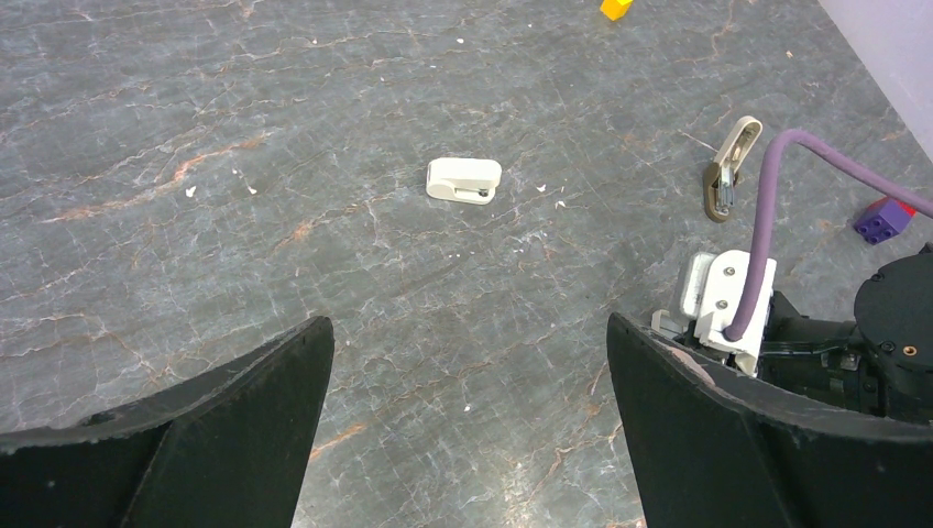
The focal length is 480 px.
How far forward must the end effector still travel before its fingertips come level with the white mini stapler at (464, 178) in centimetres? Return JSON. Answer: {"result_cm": 24.8}
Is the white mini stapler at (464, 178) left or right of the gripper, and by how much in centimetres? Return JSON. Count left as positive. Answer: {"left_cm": 0.4}
